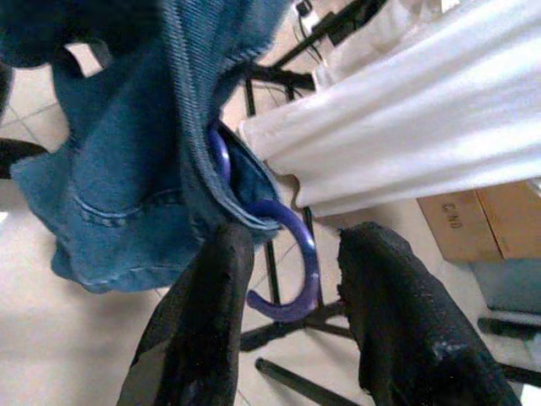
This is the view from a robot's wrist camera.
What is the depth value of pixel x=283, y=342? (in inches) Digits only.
31.6

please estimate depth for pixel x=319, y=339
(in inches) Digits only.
34.4

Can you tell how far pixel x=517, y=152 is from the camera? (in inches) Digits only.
18.5

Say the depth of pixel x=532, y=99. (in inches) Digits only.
16.7

